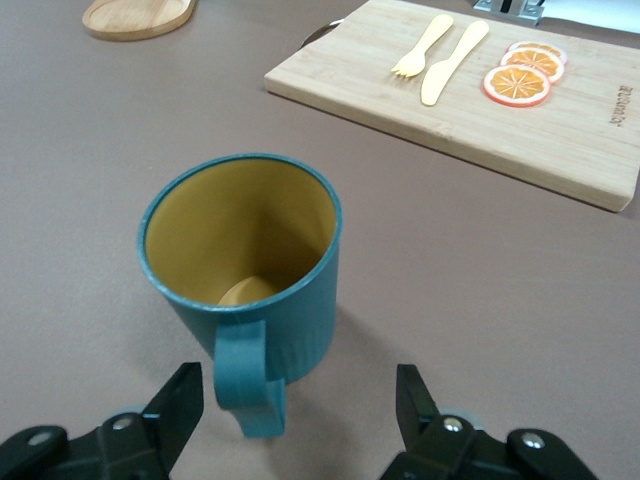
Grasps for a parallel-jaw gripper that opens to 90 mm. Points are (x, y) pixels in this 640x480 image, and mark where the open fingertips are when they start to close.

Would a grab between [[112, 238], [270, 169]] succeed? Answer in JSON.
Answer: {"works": false, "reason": "slips"}

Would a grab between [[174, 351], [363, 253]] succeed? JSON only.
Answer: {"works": true}

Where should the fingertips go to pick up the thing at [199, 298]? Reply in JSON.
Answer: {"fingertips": [[144, 309], [356, 292]]}

